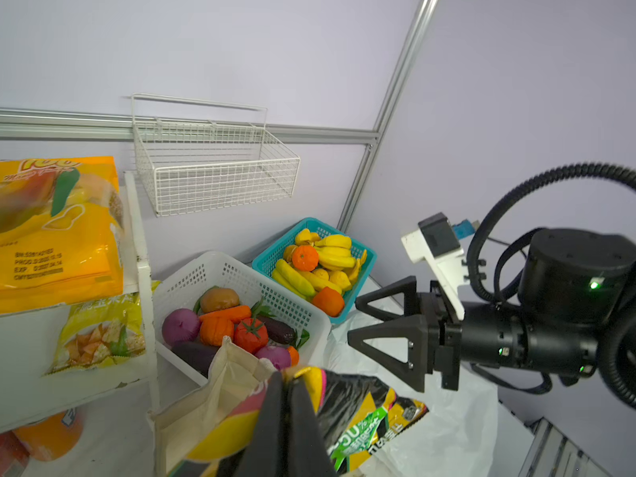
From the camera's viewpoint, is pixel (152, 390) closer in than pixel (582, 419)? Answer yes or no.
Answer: Yes.
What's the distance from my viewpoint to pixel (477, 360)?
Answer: Depth: 27.6 centimetres.
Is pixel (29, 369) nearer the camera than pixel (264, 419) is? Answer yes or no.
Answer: No.
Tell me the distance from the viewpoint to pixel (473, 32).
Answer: Close to 67.3 centimetres.
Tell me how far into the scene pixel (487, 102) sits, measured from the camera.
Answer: 67.9 centimetres.
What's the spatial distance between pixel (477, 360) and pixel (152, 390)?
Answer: Straight line: 41.6 centimetres.
